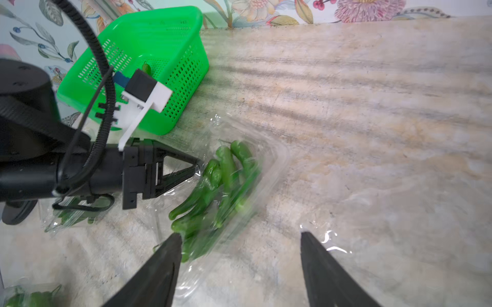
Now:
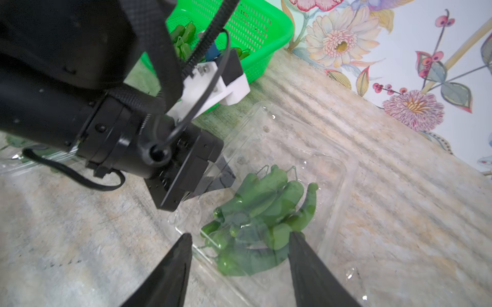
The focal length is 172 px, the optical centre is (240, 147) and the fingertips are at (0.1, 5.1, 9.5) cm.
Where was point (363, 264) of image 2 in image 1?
[335, 201]
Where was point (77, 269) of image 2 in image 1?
[115, 281]
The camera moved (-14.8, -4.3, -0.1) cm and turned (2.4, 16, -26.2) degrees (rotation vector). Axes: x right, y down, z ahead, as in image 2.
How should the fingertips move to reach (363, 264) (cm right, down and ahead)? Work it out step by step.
Match in image 1: (335, 201)
Lens distortion: small
With the camera's turn undone = (335, 201) rotated by (-2.4, -16, 26.2) degrees = (250, 228)
Disparity in x = 250 - 363 = -113 px
Pixels from centre = 250 - 240 = 10 px
Depth = (focal length × move right - pixels from centre × move ahead) / disparity = (172 × (-14.8) - 10 × (-0.1)) / (-113) = (-2545.6 - (-1)) / (-113) = -2544.6 / (-113) = 22.5 cm
Right of the camera ≈ 16.1 cm
Down from the camera ≈ 14.3 cm
Offset = (right, down, depth) - fingertips = (16.1, 14.3, 22.5) - (0.1, 5.1, 9.5) = (16.0, 9.2, 13.0) cm
Between the fingers? no
